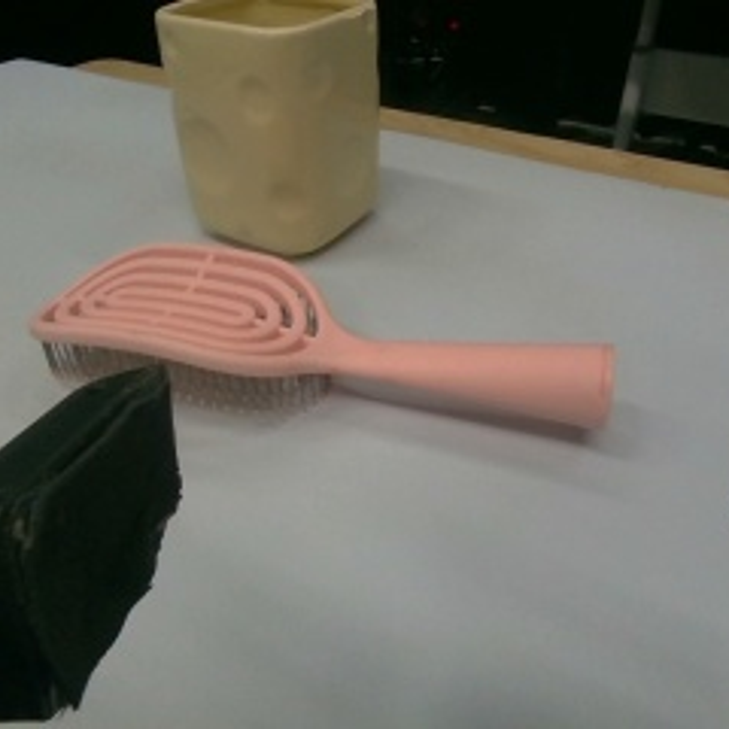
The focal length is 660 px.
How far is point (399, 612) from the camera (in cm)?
19.1
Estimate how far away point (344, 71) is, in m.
0.302
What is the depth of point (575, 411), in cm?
22.3
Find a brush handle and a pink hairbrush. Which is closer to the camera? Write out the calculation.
Brush handle: at (536, 381), depth ≈ 22.6 cm
Pink hairbrush: at (214, 311), depth ≈ 25.3 cm
Comparison: 22.6 < 25.3
Answer: brush handle
